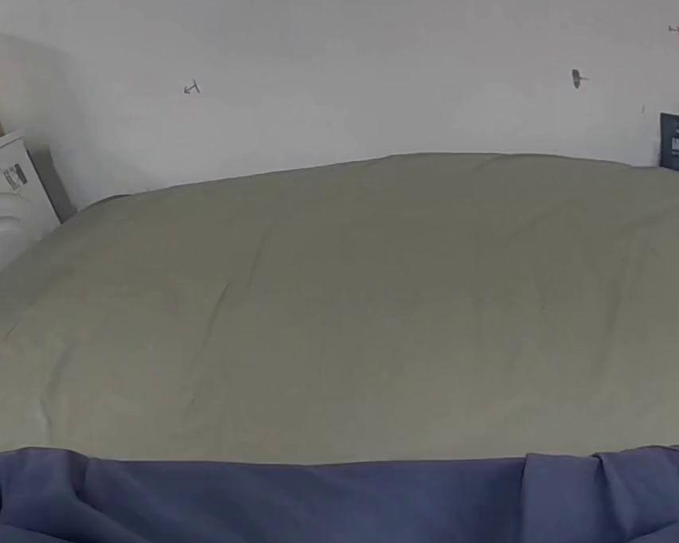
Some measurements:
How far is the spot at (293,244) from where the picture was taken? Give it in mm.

689 millimetres

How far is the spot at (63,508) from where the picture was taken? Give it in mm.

247 millimetres

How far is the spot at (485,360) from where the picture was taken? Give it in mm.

401 millimetres

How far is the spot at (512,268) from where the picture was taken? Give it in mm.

538 millimetres

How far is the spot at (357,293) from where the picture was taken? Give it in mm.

529 millimetres

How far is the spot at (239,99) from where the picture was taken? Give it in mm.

1189 millimetres

